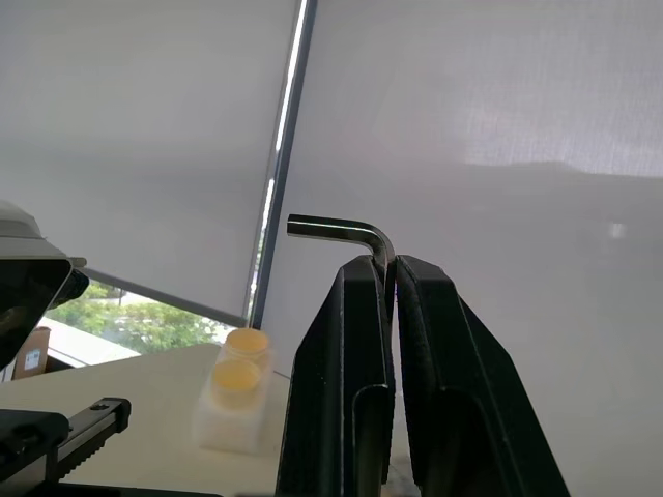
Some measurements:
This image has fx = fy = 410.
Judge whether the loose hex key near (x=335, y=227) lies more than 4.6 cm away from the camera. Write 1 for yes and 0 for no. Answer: 1
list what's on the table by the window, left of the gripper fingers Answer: two yellow-topped whitish containers
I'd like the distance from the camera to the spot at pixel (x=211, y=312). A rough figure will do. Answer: That's 89 cm.
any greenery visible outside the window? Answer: Yes, there's green foliage showing below the blind on the left.
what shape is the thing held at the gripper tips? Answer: L-shaped with a rounded bend
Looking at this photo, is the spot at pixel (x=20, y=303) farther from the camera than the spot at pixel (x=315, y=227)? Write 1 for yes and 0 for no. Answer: 1
